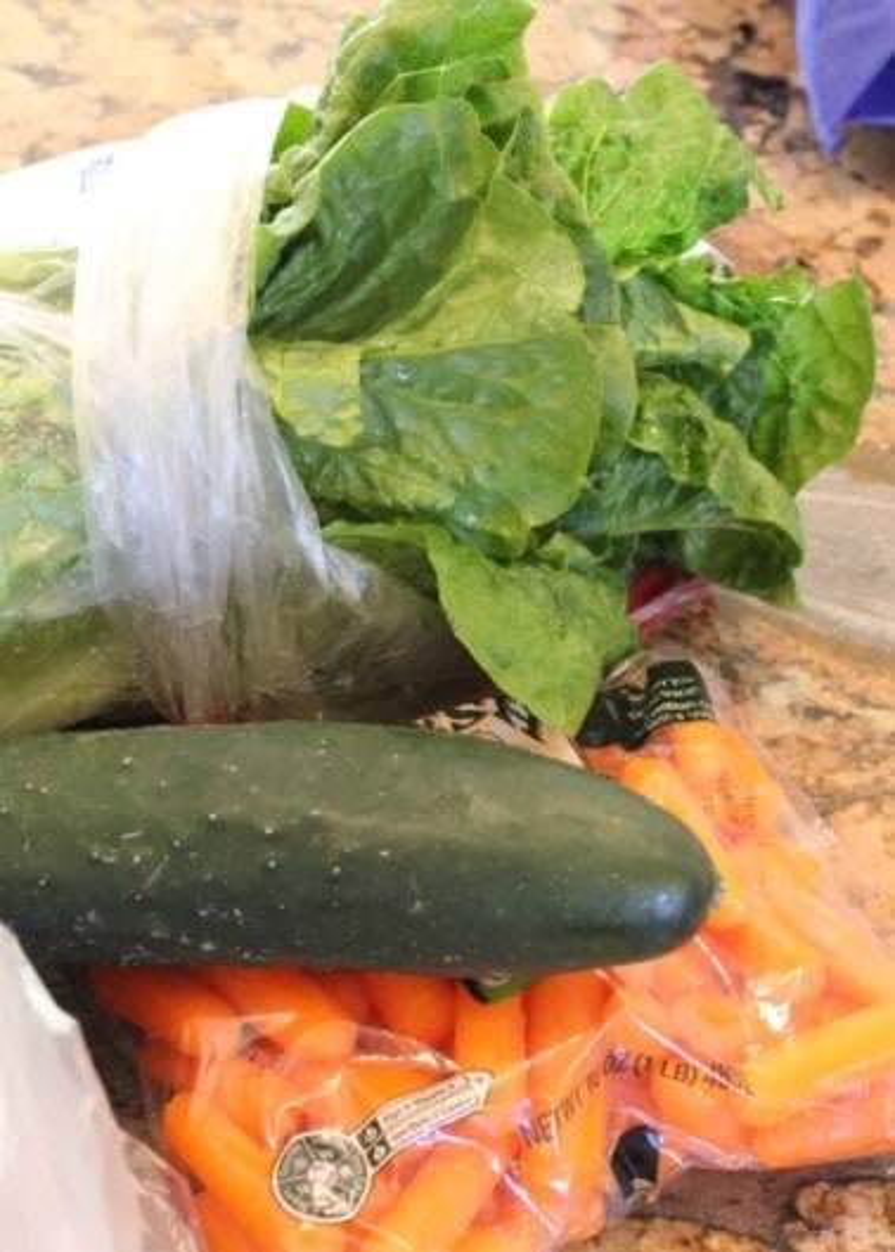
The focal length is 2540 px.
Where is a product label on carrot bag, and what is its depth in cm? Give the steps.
Pixel: (363, 1151)
Edge pixels: (278, 1201), (491, 1075)
Apparent span = sqrt((491 - 278)^2 + (1201 - 1075)^2) = 247 px
Physical span: about 5.5 cm
Distance = focal length * physical span / apparent span = 2540 * 5.5 / 247 = 56.6 cm
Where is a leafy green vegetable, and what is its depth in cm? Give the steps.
Pixel: (652, 164)
Edge pixels: (559, 93), (728, 221)
Apparent span = sqrt((728 - 559)^2 + (221 - 93)^2) = 212 px
Physical span: about 5.6 cm
Distance = focal length * physical span / apparent span = 2540 * 5.6 / 212 = 67.1 cm
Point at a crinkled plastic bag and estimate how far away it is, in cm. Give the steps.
Pixel: (377, 1104)
Edge pixels: (140, 1066), (609, 1141)
Apparent span = sqrt((609 - 140)^2 + (1141 - 1066)^2) = 475 px
Physical span: about 10.8 cm
Distance = focal length * physical span / apparent span = 2540 * 10.8 / 475 = 57.8 cm
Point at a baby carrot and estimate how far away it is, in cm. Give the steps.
Pixel: (567, 1101)
Edge pixels: (567, 973), (567, 1238)
Apparent span = 1238 - 973 = 265 px
Physical span: about 6.1 cm
Distance = focal length * physical span / apparent span = 2540 * 6.1 / 265 = 58.5 cm
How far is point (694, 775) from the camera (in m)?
0.643
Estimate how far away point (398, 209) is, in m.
0.595
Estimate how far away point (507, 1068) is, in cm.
58.2
